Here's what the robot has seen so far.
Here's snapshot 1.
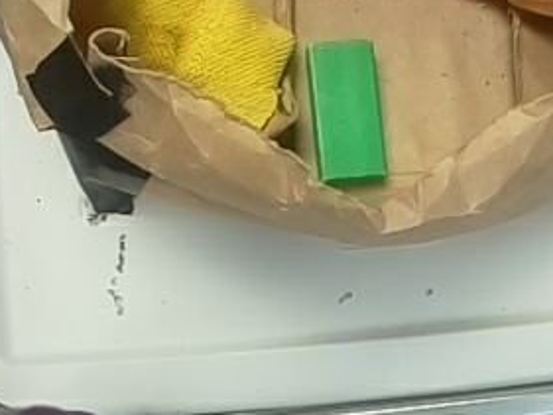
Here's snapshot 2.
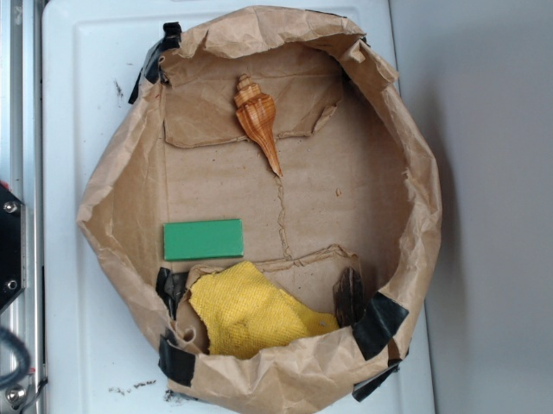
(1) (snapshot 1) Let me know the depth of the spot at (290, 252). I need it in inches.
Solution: 11.1 in
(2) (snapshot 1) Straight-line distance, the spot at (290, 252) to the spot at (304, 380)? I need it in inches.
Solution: 2.2 in
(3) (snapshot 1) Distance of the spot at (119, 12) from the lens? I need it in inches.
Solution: 10.0 in
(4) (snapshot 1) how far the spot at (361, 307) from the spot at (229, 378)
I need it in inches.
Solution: 2.5 in
